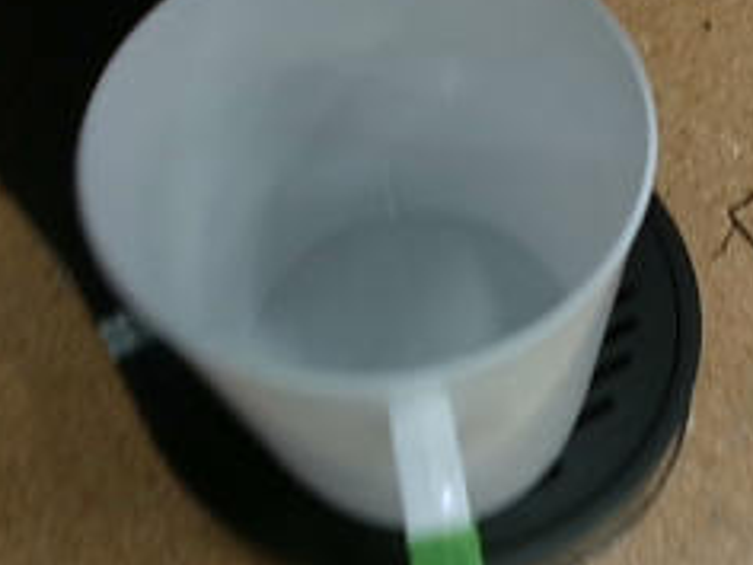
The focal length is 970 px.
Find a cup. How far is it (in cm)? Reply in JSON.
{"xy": [368, 196], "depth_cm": 19.3}
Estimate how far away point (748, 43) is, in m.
0.270
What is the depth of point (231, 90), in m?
0.153
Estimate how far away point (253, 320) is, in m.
0.190
